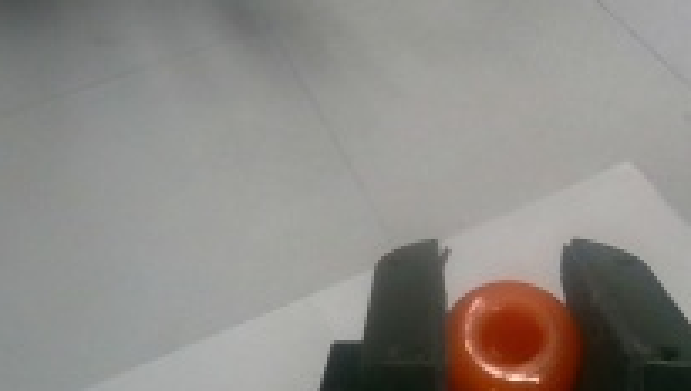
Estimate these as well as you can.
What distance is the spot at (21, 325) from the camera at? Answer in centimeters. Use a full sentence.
From the lens, the spot at (21, 325) is about 17.2 cm away.

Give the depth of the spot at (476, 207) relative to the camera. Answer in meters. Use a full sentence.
From where the picture was taken, the spot at (476, 207) is about 0.173 m away.

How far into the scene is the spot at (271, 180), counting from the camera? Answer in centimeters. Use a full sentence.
From where the picture was taken, the spot at (271, 180) is about 19.0 cm away.

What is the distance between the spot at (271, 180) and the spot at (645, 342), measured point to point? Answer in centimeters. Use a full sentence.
As the crow flies, the spot at (271, 180) to the spot at (645, 342) is 13.0 cm.

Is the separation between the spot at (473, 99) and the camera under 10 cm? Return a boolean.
False

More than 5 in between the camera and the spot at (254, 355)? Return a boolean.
True

